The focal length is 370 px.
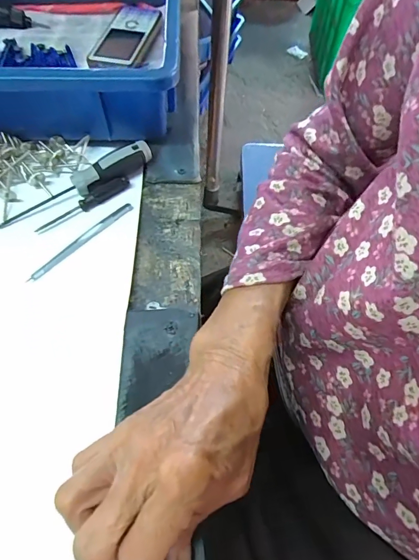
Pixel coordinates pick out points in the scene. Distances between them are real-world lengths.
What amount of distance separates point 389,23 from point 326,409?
0.234 meters

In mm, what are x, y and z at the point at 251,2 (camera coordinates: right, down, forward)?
(233, -1547, 2100)

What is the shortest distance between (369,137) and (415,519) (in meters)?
0.230

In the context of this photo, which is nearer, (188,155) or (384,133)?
(384,133)

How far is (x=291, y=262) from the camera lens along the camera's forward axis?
24.1 centimetres

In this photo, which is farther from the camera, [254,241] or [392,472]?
[254,241]

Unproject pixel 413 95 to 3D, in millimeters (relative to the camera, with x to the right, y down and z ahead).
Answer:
(90, -81, 165)

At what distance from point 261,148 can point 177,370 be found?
1.135 meters

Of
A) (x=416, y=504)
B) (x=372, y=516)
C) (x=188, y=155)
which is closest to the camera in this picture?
(x=416, y=504)

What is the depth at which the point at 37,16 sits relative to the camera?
511 mm

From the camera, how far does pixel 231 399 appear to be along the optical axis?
0.598 feet

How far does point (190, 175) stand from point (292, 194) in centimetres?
12.4

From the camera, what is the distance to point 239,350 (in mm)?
207

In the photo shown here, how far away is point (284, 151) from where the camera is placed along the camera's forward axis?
28.7cm

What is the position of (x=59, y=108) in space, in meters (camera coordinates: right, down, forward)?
(-0.137, -0.156, 0.340)

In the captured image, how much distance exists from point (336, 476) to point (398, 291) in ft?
0.438

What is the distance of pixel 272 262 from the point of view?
23.8 cm

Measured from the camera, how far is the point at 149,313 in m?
0.266

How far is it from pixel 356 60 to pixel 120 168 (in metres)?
0.206

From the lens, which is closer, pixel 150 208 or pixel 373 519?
pixel 373 519

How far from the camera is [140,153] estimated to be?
346 millimetres

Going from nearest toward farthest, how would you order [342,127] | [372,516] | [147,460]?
[147,460], [372,516], [342,127]

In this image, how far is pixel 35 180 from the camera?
344 millimetres
